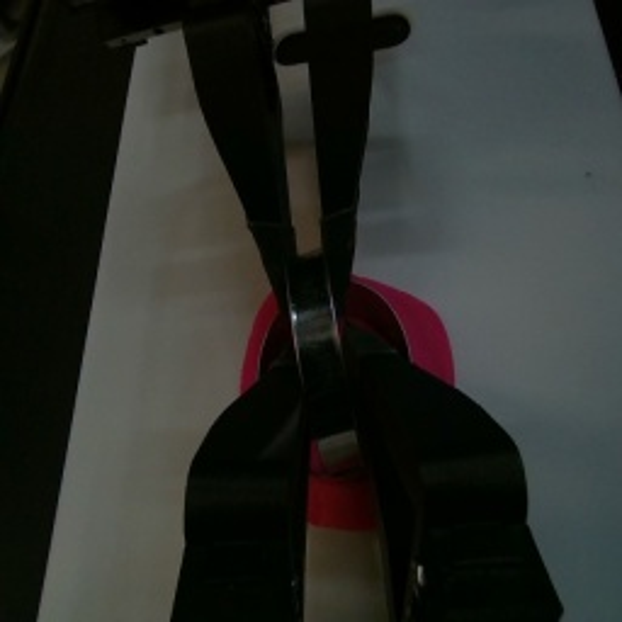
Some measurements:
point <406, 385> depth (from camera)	3.9 in
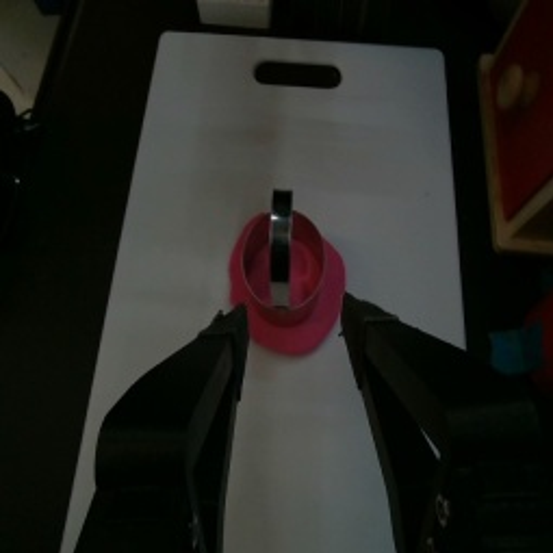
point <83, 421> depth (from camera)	9.7 in
